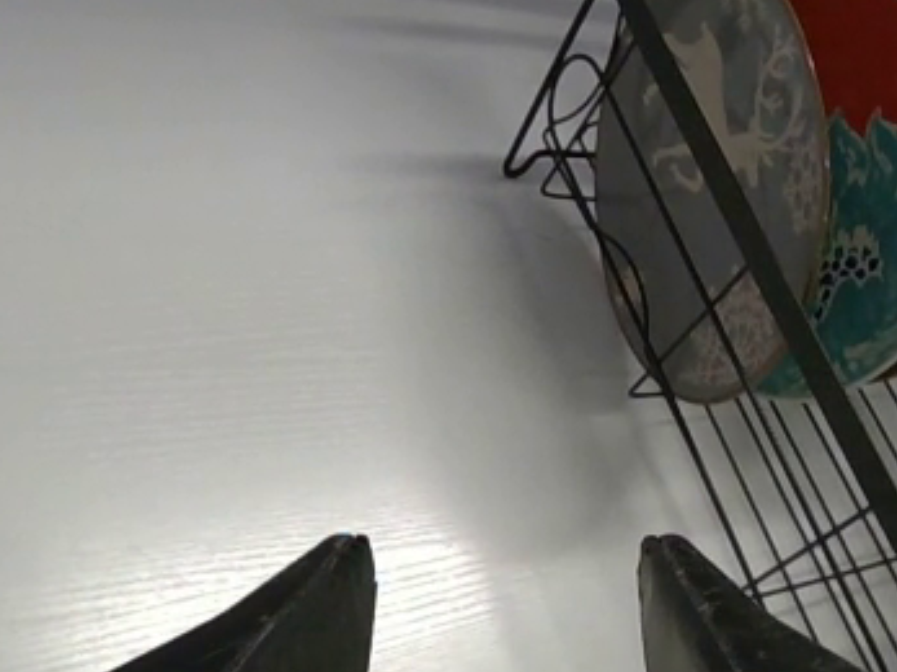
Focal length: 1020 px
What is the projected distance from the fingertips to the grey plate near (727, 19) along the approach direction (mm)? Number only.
341
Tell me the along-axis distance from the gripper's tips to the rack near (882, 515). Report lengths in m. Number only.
0.130
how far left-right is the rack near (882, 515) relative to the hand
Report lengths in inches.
right 5.2
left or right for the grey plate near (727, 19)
right
